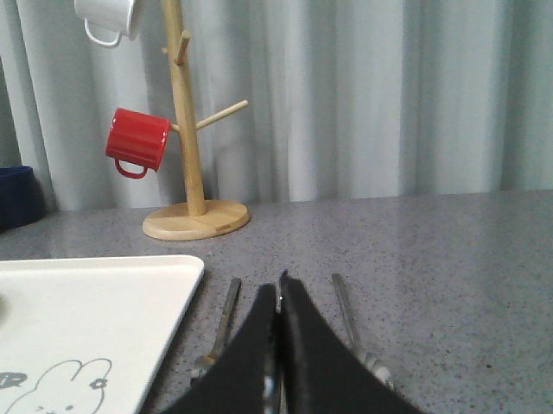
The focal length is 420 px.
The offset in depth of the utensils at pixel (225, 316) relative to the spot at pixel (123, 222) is -27.1 centimeters.
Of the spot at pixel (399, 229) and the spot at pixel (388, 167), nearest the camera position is the spot at pixel (399, 229).
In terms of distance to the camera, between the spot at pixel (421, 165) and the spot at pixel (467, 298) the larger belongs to the spot at pixel (421, 165).
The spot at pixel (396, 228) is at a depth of 54.4 centimeters.
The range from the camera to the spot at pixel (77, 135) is 69.0 centimeters.
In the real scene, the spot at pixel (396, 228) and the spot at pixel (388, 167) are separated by 16.0 centimeters, point to point.
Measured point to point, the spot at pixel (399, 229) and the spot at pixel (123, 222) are 39.0 centimeters apart.
